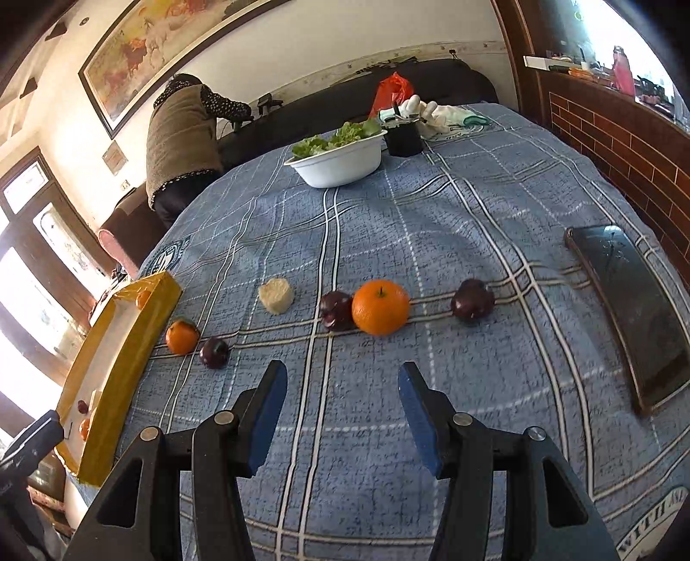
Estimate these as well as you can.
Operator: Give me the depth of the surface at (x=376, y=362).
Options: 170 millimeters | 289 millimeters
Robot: 170 millimeters
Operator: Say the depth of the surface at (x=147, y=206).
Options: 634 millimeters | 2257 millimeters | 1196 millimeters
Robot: 1196 millimeters
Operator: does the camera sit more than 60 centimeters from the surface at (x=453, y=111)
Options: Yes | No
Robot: No
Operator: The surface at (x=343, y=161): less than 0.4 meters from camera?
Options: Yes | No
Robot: Yes
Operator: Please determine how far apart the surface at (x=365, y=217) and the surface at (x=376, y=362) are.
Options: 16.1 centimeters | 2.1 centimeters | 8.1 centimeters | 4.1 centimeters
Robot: 16.1 centimeters
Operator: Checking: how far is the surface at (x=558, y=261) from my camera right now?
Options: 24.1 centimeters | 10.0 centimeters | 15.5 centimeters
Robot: 15.5 centimeters
